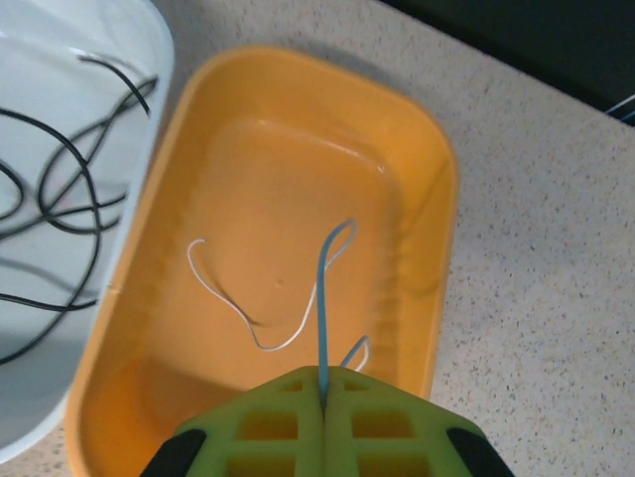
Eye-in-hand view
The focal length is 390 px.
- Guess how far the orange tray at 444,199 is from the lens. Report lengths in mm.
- 234 mm
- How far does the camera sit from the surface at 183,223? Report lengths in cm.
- 24.0 cm
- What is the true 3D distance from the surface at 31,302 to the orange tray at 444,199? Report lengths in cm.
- 23.8 cm
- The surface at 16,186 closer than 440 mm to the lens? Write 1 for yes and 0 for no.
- 1
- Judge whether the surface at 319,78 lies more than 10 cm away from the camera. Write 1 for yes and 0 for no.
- 1
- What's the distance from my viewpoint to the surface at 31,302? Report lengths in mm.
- 206 mm
